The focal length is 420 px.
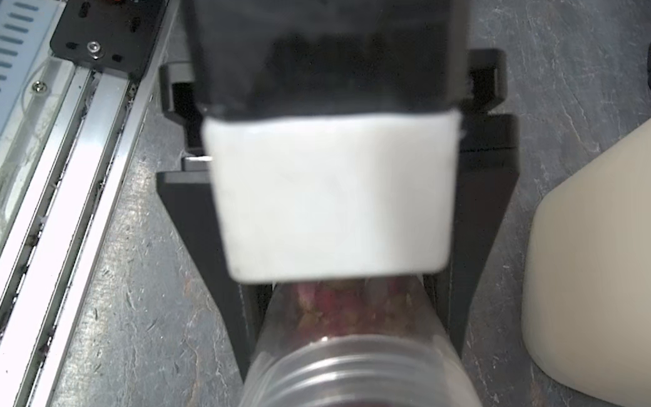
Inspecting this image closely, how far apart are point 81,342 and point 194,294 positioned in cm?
7.9

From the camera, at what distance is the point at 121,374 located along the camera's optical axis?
304mm

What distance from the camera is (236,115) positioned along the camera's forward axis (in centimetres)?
4.6

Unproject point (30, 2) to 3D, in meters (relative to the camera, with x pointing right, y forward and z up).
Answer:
(-0.244, 0.391, 0.155)

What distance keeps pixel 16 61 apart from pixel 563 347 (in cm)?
48.2

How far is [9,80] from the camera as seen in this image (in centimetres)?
36.4

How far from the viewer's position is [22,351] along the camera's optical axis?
0.991ft

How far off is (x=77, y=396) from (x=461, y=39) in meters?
0.34

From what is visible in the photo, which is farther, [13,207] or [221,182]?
[13,207]

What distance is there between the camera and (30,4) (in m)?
0.39

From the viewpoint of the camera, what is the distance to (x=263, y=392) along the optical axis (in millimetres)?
81

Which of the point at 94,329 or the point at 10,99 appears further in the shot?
the point at 10,99

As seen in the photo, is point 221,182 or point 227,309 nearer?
point 221,182

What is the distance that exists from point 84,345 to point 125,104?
18.4 centimetres

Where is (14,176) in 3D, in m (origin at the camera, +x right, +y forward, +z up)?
(-0.229, 0.339, 0.017)

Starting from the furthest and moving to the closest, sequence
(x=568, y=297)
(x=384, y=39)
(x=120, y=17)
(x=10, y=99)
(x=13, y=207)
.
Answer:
(x=120, y=17), (x=10, y=99), (x=13, y=207), (x=568, y=297), (x=384, y=39)

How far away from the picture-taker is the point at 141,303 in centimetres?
32.2

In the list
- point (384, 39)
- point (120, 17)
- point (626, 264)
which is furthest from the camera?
point (120, 17)

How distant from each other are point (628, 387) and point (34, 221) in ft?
1.46

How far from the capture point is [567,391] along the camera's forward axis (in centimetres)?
35.0

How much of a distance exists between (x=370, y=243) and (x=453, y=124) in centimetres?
1.6

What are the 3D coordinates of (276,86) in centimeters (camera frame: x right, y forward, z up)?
(-0.5, 4.5, 1.1)

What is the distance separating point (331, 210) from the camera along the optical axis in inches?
1.95
